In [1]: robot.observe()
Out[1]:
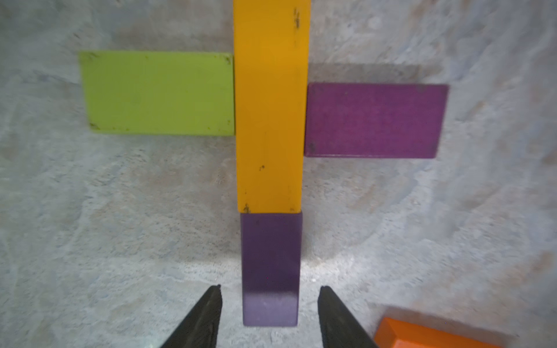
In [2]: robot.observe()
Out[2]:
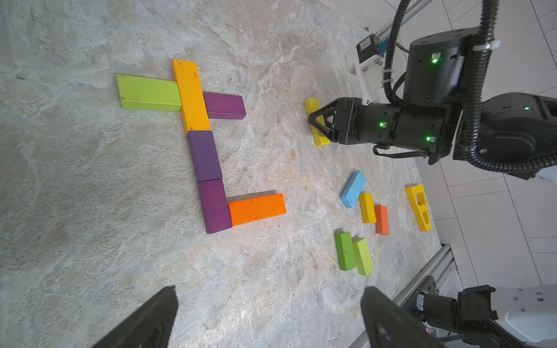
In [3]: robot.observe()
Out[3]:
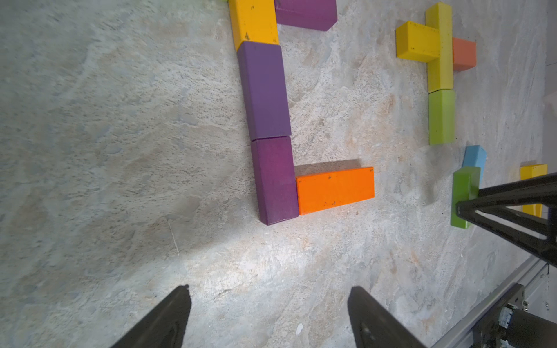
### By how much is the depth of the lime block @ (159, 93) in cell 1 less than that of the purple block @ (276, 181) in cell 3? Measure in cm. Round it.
6 cm

